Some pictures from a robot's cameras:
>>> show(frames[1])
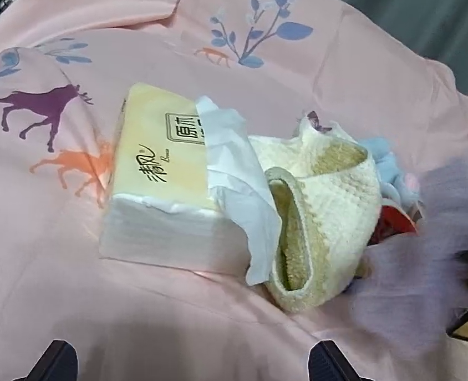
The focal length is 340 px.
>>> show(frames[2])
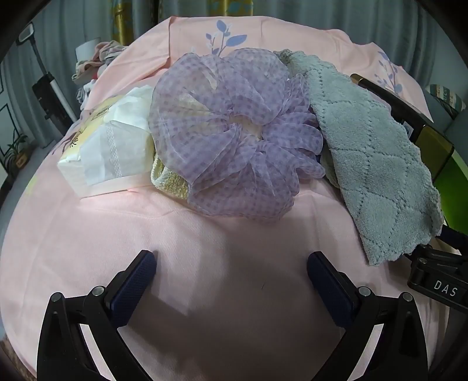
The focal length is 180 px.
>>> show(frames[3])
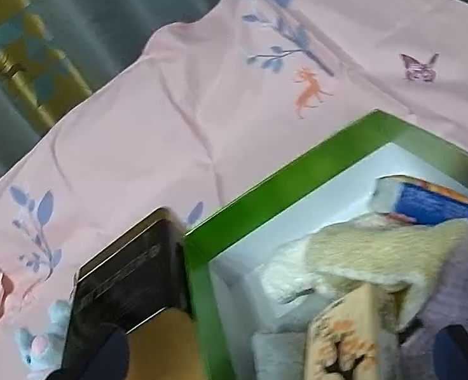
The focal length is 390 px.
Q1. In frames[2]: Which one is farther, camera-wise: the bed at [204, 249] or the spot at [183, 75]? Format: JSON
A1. {"estimate": "bed at [204, 249]"}

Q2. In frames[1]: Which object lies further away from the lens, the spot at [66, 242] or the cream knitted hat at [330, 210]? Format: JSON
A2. {"estimate": "cream knitted hat at [330, 210]"}

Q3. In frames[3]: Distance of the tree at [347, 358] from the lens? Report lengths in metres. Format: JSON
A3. {"estimate_m": 0.166}

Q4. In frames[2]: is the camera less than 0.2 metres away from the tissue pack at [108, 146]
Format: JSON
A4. {"estimate": true}

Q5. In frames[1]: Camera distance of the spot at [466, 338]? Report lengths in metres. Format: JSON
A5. {"estimate_m": 0.274}

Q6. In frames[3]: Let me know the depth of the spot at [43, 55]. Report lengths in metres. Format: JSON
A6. {"estimate_m": 0.985}

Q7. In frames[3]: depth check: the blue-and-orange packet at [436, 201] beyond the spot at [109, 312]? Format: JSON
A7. {"estimate": false}

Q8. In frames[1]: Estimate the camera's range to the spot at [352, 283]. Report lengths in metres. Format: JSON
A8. {"estimate_m": 0.232}

